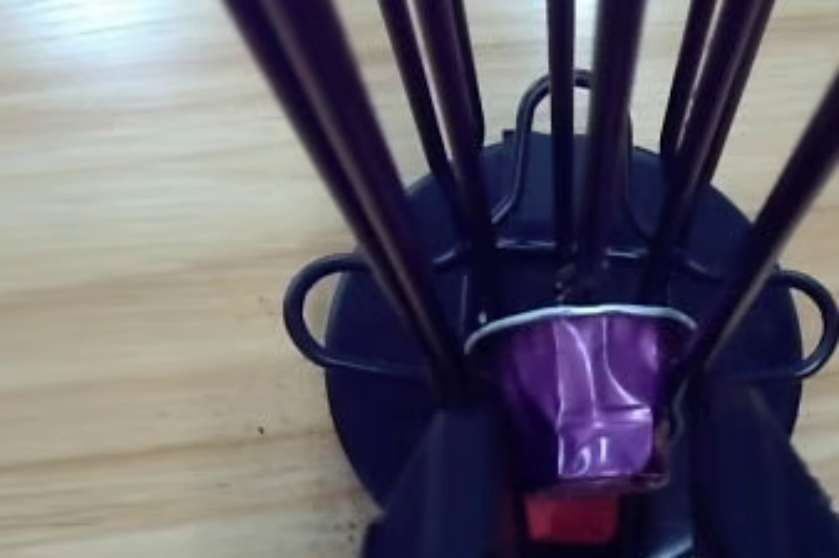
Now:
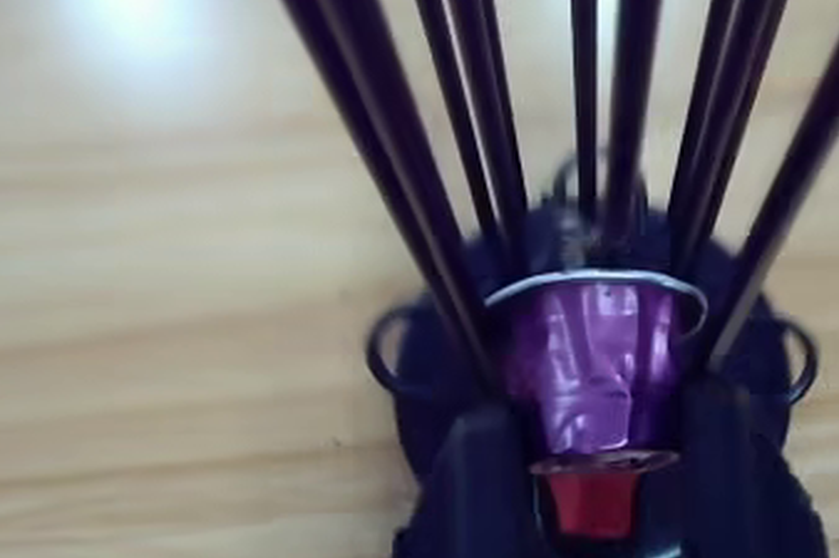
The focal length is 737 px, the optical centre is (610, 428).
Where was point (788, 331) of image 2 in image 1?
[799, 291]
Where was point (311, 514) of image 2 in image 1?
[230, 515]
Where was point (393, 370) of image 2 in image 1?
[321, 339]
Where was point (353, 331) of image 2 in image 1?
[273, 293]
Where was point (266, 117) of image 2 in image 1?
[177, 48]
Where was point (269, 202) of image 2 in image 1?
[179, 146]
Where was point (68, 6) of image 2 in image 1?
out of view
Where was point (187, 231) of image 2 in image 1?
[81, 181]
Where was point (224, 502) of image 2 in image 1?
[123, 502]
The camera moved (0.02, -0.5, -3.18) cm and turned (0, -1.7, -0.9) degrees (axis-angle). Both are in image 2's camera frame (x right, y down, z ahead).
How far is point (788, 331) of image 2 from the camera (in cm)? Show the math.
Same point in image 1: (799, 291)
Lens distortion: small
Without the rotation = (799, 291) rotated by (0, 1.7, 0.9) degrees = (825, 293)
Parallax in y = 293 - 331 = -38 px
Pixels from centre = 293 - 428 = -135 px
Depth = (focal length * move down - pixels from centre * move ahead) / parallax = (737 * (-0.5) - (-135) * (-3.18)) / (-38) = (-368.5 - 429.3) / (-38) = -797.8 / (-38) = 21.0 cm
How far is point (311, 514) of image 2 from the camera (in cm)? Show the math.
Same point in image 1: (230, 515)
Lens distortion: small
Without the rotation = (230, 515) rotated by (0, 1.7, 0.9) degrees = (256, 508)
Parallax in x = 256 - 311 = -55 px
Pixels from centre = 256 - 610 = -354 px
Depth = (focal length * move right - pixels from centre * move ahead) / parallax = (737 * 0.02 - (-354) * (-3.18)) / (-55) = (14.74 - 1125.72) / (-55) = -1110.98 / (-55) = 20.2 cm
